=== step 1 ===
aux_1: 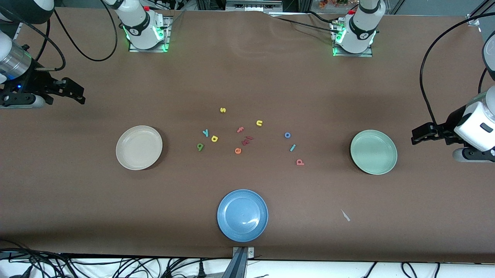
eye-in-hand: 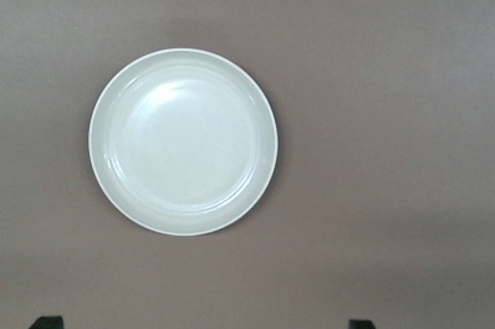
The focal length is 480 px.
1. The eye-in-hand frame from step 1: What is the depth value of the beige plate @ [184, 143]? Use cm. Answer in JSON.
{"estimate_cm": 52.7}
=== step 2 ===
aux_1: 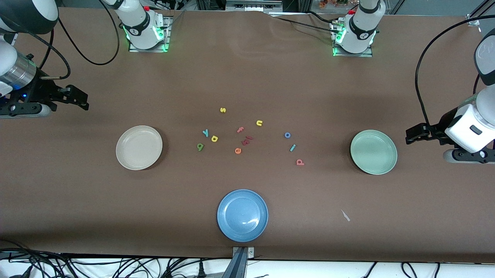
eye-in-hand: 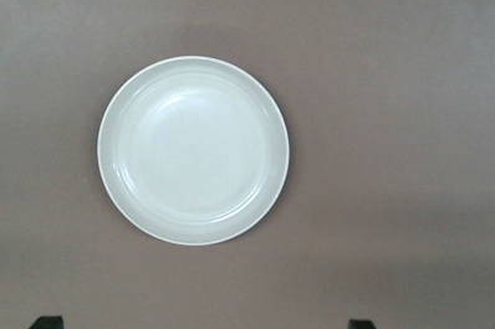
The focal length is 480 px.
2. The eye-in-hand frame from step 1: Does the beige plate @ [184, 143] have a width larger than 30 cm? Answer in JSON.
{"estimate": false}
